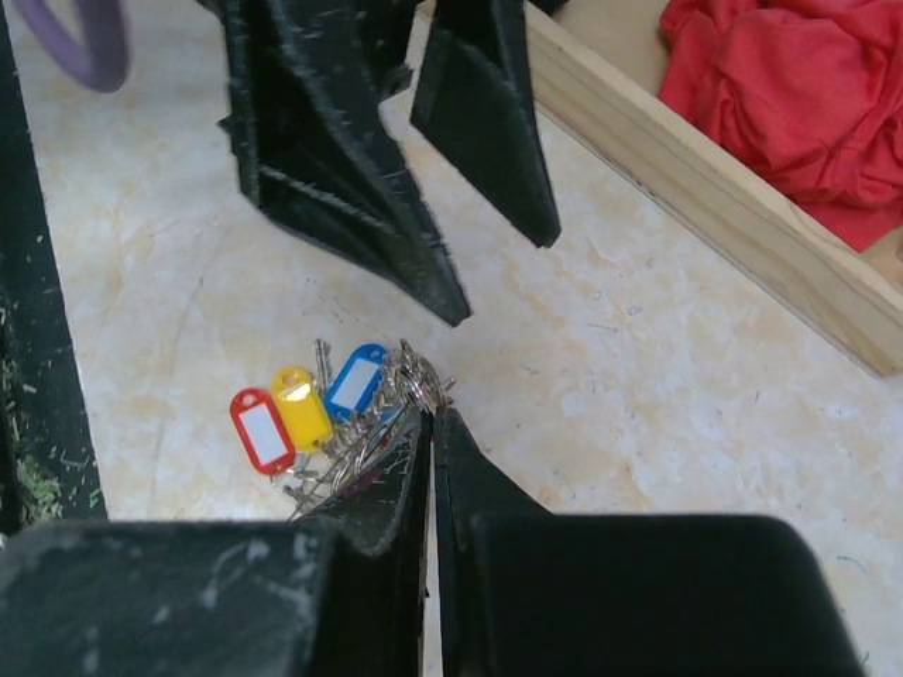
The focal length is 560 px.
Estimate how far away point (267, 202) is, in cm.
18.5
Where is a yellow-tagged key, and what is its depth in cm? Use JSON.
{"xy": [299, 405], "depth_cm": 28.9}
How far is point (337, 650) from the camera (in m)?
0.032
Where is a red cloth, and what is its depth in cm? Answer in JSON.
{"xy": [792, 83], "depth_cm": 32.9}
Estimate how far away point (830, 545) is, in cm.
31.2
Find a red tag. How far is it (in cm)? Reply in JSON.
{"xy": [256, 416], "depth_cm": 28.8}
